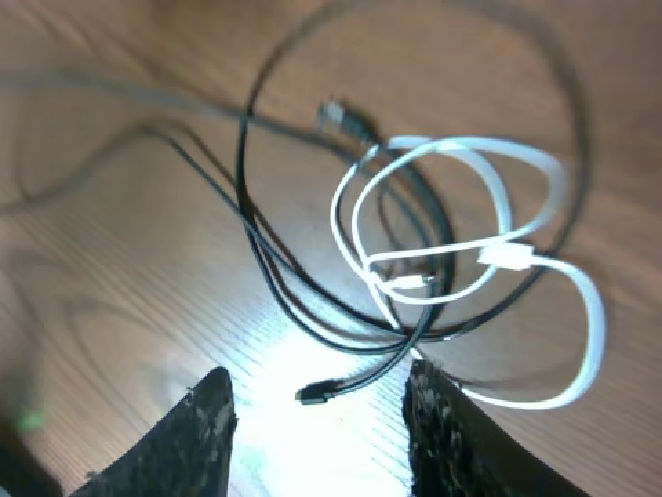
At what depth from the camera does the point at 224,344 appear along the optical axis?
1.114ft

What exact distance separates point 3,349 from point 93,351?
11.9 centimetres

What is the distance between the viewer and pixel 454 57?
0.920 feet

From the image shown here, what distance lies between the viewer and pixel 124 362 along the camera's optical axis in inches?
14.61

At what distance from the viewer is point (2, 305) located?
0.417 m

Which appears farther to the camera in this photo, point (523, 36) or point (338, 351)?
point (338, 351)

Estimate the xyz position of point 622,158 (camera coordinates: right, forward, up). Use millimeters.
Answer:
(161, 255, 50)

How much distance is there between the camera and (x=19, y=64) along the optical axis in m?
0.398

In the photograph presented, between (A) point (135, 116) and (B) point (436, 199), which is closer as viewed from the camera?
(B) point (436, 199)

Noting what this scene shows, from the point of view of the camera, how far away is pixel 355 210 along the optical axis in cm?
30.2

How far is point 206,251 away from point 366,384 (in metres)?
0.154

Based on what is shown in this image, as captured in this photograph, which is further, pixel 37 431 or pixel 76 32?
pixel 37 431

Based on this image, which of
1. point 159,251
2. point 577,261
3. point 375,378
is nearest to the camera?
point 577,261

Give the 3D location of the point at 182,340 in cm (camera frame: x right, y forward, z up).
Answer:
(-11.9, 35.2, -7.3)

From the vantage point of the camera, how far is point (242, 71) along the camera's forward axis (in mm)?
326

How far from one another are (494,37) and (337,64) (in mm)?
99

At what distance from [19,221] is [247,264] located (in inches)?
9.76

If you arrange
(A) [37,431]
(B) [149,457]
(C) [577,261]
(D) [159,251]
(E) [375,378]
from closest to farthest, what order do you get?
1. (B) [149,457]
2. (C) [577,261]
3. (E) [375,378]
4. (D) [159,251]
5. (A) [37,431]

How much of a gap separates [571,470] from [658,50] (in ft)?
0.785

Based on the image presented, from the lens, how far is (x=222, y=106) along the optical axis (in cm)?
33.2

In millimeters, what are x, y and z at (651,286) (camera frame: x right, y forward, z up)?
(175, 253, -21)

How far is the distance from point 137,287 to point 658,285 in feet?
1.173

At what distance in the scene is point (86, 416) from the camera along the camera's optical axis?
38.8 centimetres
